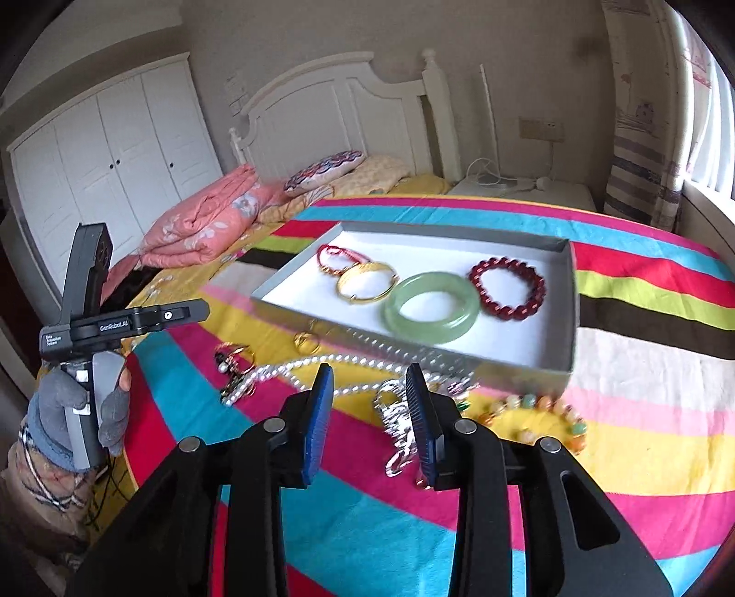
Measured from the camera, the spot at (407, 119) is 100.1 centimeters away.
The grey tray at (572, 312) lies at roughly 16.8 centimeters from the camera.
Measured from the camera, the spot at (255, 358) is 25.0 centimeters away.
